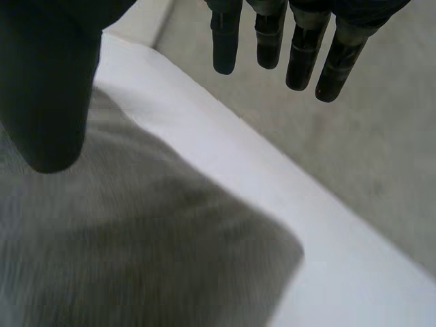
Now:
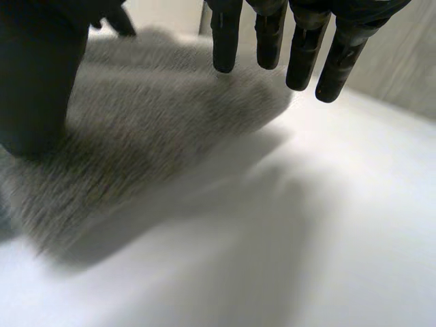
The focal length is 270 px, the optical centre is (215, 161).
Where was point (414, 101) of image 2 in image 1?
[301, 162]
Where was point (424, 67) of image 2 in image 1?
[312, 138]
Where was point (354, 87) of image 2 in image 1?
[263, 138]
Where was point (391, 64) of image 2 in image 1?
[292, 128]
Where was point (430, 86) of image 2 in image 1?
[313, 154]
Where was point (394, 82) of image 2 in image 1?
[292, 143]
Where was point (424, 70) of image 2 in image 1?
[311, 141]
